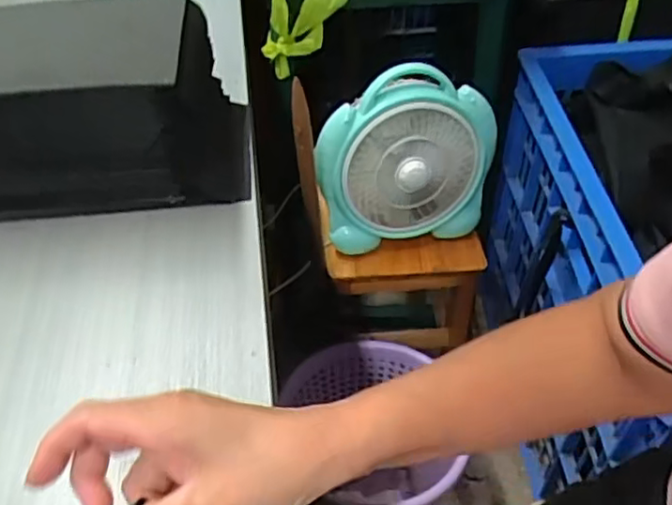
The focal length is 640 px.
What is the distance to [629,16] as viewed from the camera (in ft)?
3.29

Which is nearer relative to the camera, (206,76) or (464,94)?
(206,76)

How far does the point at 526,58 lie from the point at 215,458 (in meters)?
0.85

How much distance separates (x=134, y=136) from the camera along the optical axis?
19.00 inches

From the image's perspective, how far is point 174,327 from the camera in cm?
45.2

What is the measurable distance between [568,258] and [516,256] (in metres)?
0.22

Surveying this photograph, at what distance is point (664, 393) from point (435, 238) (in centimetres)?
56.7

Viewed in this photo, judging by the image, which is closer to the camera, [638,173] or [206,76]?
[206,76]

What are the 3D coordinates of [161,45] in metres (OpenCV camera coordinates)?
(-0.140, -0.166, 0.512)

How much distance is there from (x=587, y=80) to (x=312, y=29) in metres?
0.41

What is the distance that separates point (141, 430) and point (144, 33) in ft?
1.13

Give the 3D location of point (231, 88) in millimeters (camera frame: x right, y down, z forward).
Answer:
(-105, -164, 644)

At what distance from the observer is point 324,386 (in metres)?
1.00

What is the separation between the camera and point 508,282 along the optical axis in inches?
44.08

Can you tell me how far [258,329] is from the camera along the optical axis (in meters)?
0.44

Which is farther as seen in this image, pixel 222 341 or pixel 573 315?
pixel 222 341

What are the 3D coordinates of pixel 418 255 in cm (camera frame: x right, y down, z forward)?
(11.4, 0.5, 91.4)

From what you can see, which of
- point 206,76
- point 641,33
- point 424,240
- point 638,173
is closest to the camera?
point 206,76

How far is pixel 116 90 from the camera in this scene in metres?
0.45

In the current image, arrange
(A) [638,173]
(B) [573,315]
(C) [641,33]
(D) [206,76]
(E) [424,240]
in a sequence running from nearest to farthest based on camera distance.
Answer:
(B) [573,315] → (D) [206,76] → (A) [638,173] → (E) [424,240] → (C) [641,33]

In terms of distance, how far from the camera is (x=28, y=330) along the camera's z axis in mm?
450

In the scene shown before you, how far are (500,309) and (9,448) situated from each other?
35.89 inches

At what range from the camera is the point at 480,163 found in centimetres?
88.7
